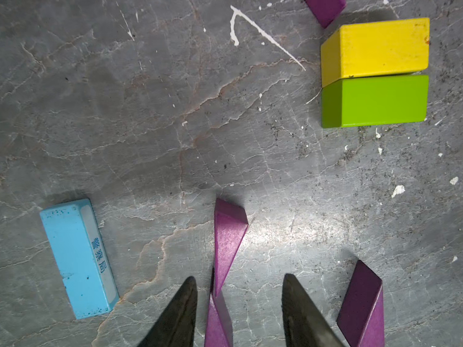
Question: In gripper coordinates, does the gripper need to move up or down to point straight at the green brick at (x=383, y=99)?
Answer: up

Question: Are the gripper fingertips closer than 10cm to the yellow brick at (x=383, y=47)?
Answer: Nope.

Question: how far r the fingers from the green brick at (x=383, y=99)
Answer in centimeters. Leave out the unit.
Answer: 14.2

